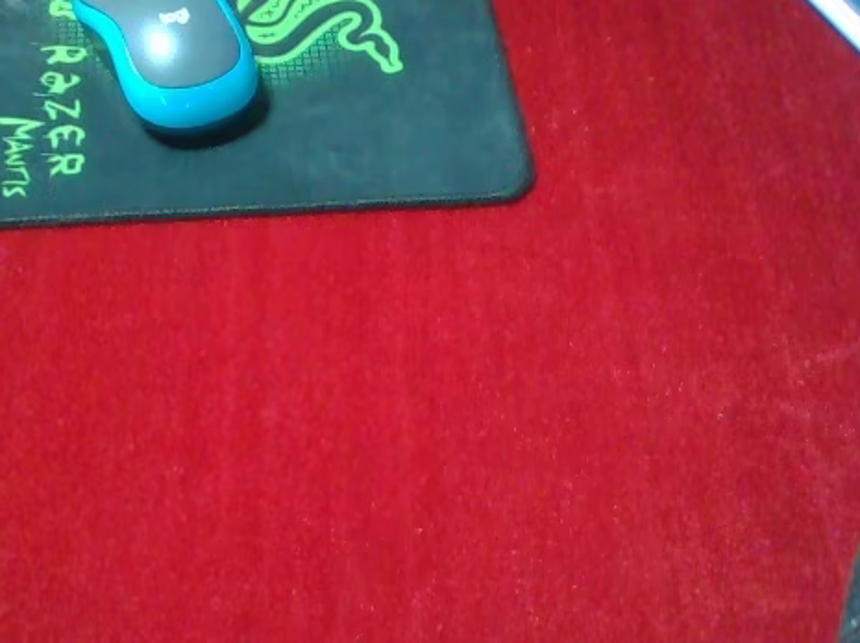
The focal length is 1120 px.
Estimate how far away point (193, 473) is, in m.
0.38
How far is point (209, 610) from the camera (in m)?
0.35
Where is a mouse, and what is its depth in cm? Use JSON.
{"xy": [187, 74], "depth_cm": 43.0}
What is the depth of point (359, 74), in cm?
47.4
